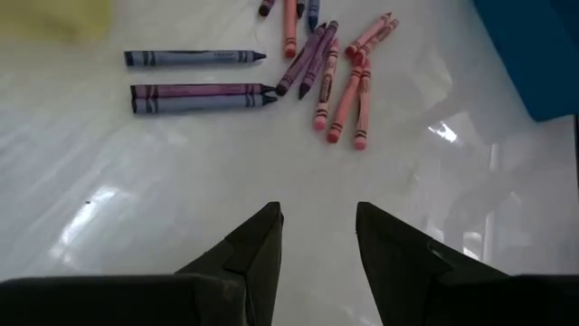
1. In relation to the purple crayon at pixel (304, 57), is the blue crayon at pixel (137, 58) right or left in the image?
Left.
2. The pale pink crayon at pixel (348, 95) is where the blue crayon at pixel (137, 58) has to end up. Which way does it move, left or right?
Right.
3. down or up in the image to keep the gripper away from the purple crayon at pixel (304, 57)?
Down.
